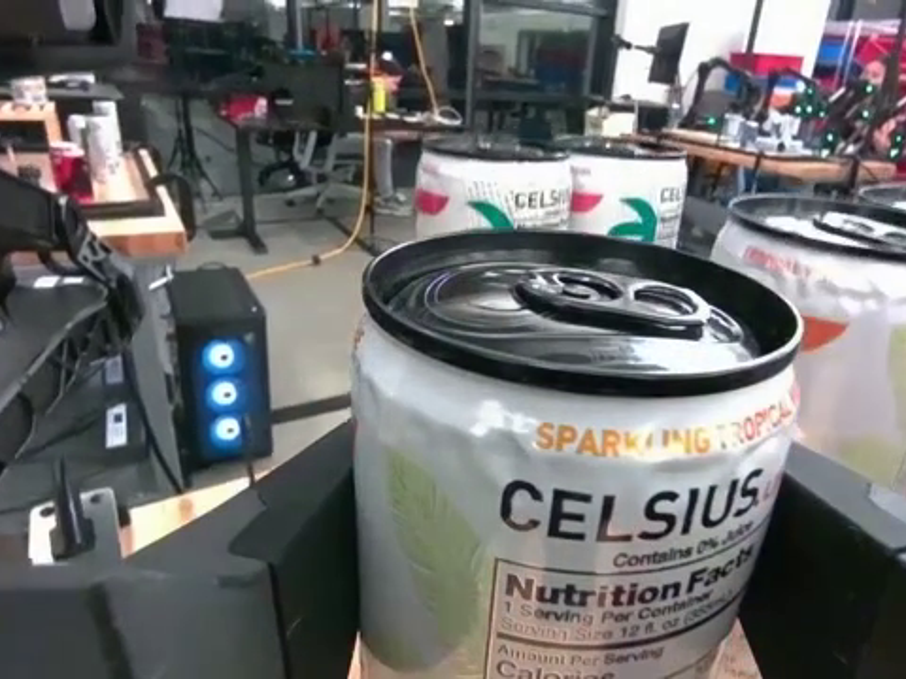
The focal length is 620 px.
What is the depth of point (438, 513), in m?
0.066
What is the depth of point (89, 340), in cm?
42.0
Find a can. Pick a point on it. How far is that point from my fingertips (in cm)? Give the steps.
Where the fingertips would meet: at (554, 438), depth ≈ 10.9 cm
Can: at (576, 470), depth ≈ 6.1 cm
Ahead = object depth − fingertip depth = 6.1 − 10.9 = -4.8 cm
Right of the fingertips ≈ -0.2 cm
Down from the fingertips ≈ -0.5 cm
Distance = √(ahead² + right² + down²) = √((-4.8)² + (-0.2)² + (-0.5)²) = 4.8 cm
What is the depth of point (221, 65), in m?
3.784
